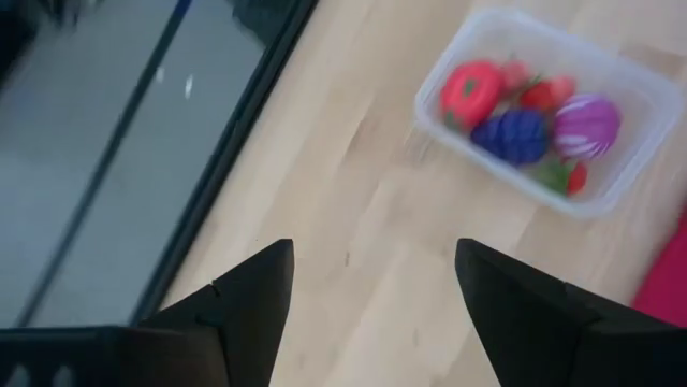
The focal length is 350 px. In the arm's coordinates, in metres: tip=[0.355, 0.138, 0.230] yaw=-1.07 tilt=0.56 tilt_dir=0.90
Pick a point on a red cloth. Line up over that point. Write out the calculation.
Red cloth: pixel (661, 296)
Going straight down, the gripper lands at: (416, 255)
Gap right in the picture ≈ 0.196 m
Gap up in the picture ≈ -0.034 m
Picture right, in the arm's axes = (cos(yaw), sin(yaw)) = (cos(-1.07), sin(-1.07)) = (0.480, -0.877)
Picture up, in the arm's axes = (-sin(yaw), cos(yaw)) = (0.877, 0.480)
Move = gap right * picture right + gap up * picture up = 0.196 * (0.480, -0.877) + (-0.034) * (0.877, 0.480) = (0.064, -0.188) m
Goal = tip + move = (0.355, 0.138) + (0.064, -0.188) = (0.419, -0.050) m
Length of the move = sqrt(0.064^2 + (-0.188)^2) = 0.199 m
Lined up before the move (within 0.02 m)? 0.199 >= 0.02, so no
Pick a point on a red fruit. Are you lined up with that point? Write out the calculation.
Red fruit: pixel (473, 87)
Going straight down, the gripper lands at: (416, 255)
Gap right in the picture ≈ 0.056 m
Gap up in the picture ≈ 0.140 m
Picture right, in the arm's axes = (cos(yaw), sin(yaw)) = (cos(-1.07), sin(-1.07)) = (0.480, -0.877)
Picture up, in the arm's axes = (-sin(yaw), cos(yaw)) = (0.877, 0.480)
Move = gap right * picture right + gap up * picture up = 0.056 * (0.480, -0.877) + 0.140 * (0.877, 0.480) = (0.150, 0.018) m
Goal = tip + move = (0.355, 0.138) + (0.150, 0.018) = (0.505, 0.156) m
Length of the move = sqrt(0.150^2 + 0.018^2) = 0.151 m
Lined up (within 0.02 m)? 0.151 >= 0.02, so no
